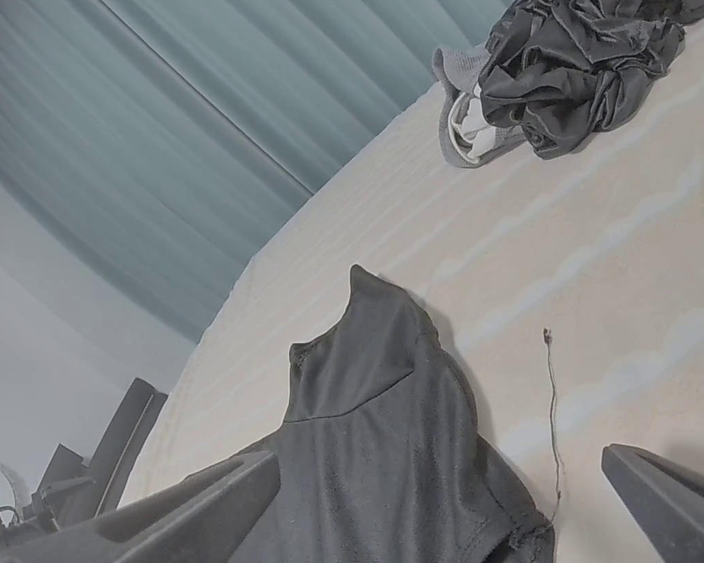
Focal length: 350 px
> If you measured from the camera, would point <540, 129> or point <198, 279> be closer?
point <540, 129>
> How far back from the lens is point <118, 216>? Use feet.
roughly 6.7 feet
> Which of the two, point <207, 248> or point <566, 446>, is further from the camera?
point <207, 248>
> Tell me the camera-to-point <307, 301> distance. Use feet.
roughly 1.8 feet
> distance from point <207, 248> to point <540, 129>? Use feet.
roughly 7.0 feet
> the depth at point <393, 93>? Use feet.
roughly 4.6 feet
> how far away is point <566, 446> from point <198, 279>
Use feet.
roughly 7.9 feet
